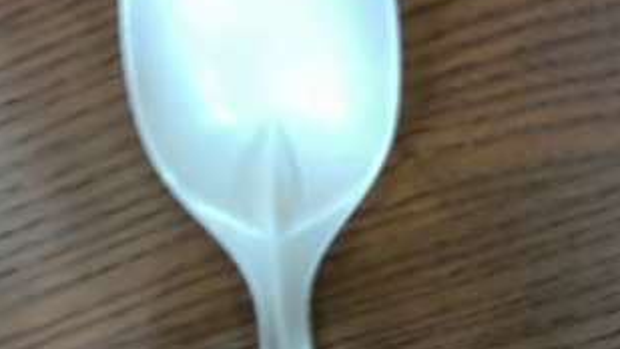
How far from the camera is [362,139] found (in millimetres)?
94

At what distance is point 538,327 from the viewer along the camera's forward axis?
105 mm

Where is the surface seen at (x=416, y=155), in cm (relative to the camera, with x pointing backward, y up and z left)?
(-10.1, 0.3, -1.6)

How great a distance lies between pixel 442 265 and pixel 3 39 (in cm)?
7.7

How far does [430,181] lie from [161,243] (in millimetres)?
44

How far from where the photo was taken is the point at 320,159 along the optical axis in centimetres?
9.4

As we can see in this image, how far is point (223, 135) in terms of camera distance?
94 millimetres

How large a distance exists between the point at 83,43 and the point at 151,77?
1.6cm

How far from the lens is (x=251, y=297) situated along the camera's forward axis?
0.345 ft

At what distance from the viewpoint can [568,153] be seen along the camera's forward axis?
10.0 cm

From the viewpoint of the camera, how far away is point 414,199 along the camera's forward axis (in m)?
0.102

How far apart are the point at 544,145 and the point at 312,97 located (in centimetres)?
3.7

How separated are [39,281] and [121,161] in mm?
25

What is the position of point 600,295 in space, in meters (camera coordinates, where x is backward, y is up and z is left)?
(-0.103, -0.019, -0.046)

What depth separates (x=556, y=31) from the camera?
0.319 ft

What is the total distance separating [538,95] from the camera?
0.324 ft

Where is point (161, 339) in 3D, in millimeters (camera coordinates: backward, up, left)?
(-107, -28, 25)

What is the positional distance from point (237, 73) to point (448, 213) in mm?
39
